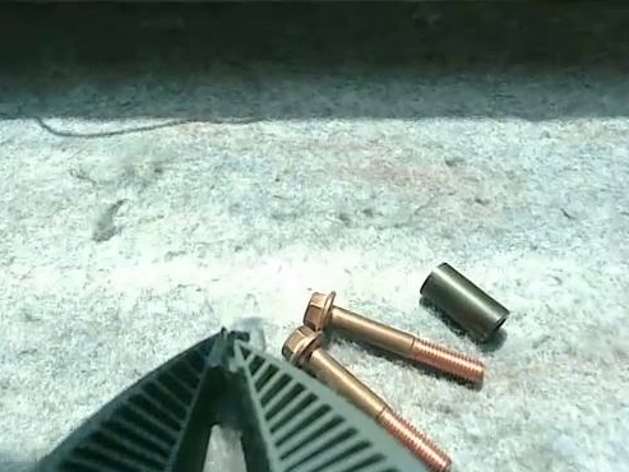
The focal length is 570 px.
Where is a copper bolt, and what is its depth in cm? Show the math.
Position in the image: (303, 350)
Edges: (291, 335), (449, 458)
Apparent size = √((449 − 291)² + (458 − 335)²) = 200 px
Real size ≈ 7.3 cm
Distance from the camera = focal length × real size / apparent size = 570 × 7.3 / 200 = 20.8 cm
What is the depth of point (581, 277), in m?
0.267
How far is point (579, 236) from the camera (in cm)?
28.2
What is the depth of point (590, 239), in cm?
28.1
